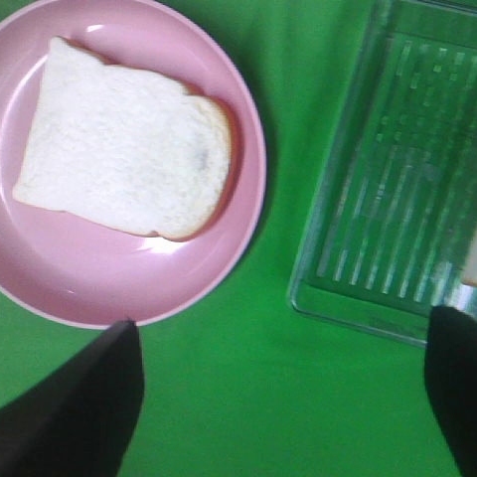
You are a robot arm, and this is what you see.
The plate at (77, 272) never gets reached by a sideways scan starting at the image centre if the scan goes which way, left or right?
right
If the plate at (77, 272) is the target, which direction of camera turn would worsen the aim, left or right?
right
